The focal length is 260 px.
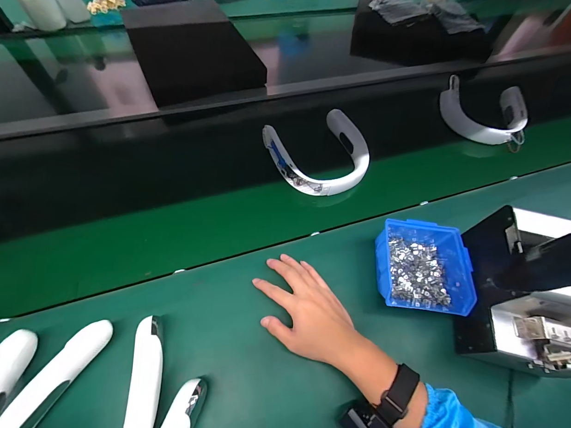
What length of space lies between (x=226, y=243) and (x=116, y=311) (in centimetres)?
20.1

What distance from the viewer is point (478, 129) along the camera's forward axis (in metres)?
0.643

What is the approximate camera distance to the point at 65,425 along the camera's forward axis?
31.5 centimetres

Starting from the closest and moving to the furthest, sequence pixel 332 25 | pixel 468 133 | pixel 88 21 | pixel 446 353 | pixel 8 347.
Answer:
pixel 8 347
pixel 446 353
pixel 468 133
pixel 88 21
pixel 332 25

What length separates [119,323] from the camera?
1.204 ft

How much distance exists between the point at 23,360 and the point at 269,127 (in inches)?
20.75

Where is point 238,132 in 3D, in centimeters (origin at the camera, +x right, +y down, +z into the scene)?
(-16.0, -27.9, 88.7)

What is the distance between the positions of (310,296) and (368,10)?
1090mm

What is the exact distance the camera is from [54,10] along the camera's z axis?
756 mm

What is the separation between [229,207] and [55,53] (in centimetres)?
88.1

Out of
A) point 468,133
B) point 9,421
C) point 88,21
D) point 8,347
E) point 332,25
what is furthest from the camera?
point 332,25

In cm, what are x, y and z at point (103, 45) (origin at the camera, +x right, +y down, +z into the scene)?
(-63.1, -58.3, 89.9)

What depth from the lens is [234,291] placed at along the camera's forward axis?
411mm

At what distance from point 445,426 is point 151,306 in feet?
1.302

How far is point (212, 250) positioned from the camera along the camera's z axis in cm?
49.3

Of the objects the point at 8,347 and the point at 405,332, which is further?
the point at 405,332

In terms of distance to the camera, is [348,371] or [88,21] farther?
[88,21]

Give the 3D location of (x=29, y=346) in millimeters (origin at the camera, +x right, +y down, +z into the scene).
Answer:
(-327, 170, 332)

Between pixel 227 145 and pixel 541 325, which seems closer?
pixel 541 325

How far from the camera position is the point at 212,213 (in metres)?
0.493

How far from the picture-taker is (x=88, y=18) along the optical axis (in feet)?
2.708

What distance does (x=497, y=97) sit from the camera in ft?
2.605

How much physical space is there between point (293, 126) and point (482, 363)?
96.2 cm
